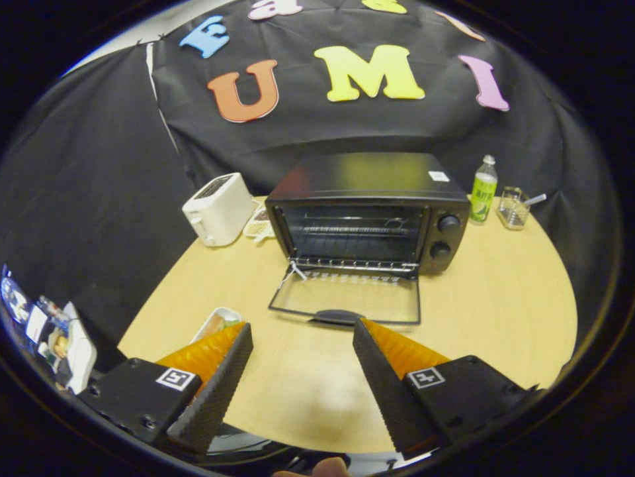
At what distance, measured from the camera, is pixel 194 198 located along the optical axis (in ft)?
1.76

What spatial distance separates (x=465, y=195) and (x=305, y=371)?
1.352 ft

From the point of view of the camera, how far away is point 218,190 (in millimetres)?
530

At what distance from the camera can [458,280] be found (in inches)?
14.18

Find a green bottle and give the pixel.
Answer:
[483,189]

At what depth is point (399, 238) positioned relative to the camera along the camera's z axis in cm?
44.2

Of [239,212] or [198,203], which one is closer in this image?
[198,203]

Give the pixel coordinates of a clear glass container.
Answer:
(514, 207)

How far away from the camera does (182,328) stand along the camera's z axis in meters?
0.36

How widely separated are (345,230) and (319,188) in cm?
15.1

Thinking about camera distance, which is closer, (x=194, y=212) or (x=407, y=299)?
(x=407, y=299)

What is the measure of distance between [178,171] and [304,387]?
3.632 feet

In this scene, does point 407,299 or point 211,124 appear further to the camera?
point 211,124

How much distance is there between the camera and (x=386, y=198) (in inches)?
12.05

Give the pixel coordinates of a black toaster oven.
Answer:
(368,212)

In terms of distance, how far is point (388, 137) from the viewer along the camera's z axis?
25.02 inches

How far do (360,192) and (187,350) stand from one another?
323 mm

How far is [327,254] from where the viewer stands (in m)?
0.45

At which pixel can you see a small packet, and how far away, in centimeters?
(259, 224), 62.8 centimeters

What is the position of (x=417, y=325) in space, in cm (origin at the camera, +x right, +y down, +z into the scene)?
(17.8, 17.3, 31.3)

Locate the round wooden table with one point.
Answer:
(490, 317)

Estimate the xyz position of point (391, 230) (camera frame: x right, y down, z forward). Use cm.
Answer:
(16.3, -2.1, 45.2)

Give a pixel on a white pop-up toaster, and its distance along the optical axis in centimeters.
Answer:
(218, 209), 52.0 centimeters
